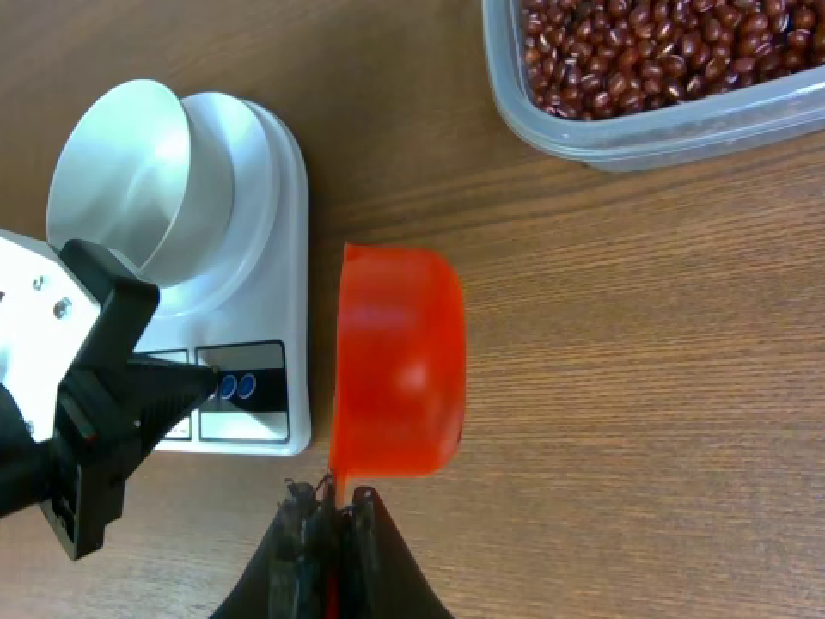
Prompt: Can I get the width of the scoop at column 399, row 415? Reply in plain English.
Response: Approximately 0.02 m.

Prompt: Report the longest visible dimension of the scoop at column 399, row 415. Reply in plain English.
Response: I'd guess 0.04 m.

